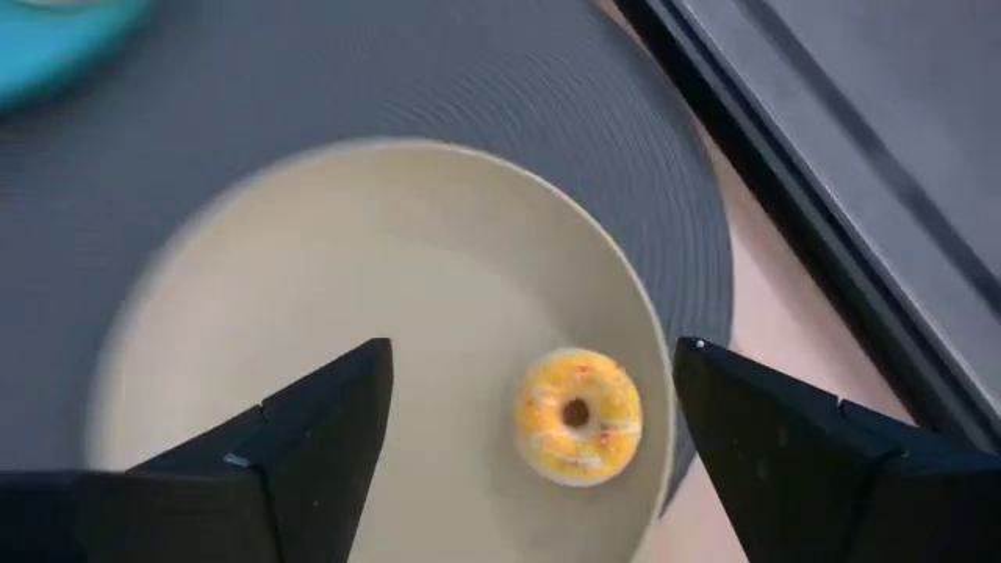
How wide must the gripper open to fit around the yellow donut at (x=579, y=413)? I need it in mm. 47mm.
